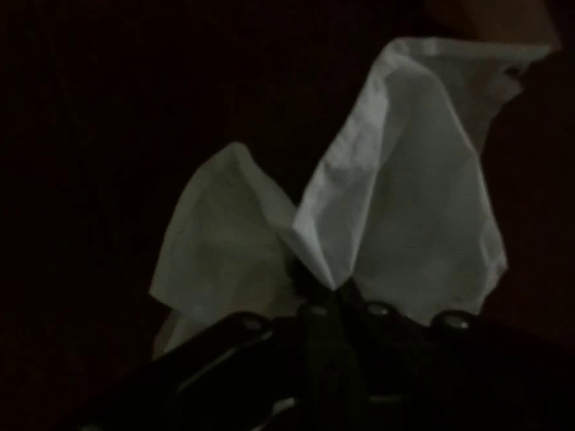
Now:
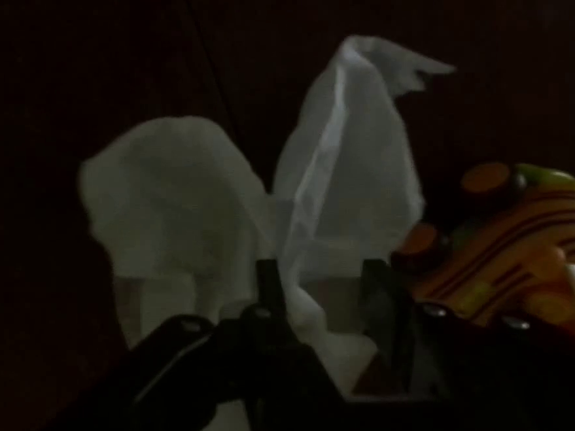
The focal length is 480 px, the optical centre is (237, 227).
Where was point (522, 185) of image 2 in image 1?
hidden
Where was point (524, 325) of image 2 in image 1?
on the gripper
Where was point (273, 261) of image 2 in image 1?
moved
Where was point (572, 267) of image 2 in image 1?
out of view
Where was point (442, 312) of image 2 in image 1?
on the gripper
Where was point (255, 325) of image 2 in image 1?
on the gripper
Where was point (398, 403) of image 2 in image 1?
on the gripper
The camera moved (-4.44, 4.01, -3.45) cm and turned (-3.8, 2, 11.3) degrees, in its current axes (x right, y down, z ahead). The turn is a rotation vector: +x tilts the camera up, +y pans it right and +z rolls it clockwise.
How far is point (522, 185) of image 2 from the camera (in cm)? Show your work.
In image 1: hidden, so can't triangulate
Estimated depth ≈ 21.3 cm
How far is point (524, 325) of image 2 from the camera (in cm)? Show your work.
In image 1: it moves with the camera, so can't triangulate
Estimated depth ≈ 11.7 cm
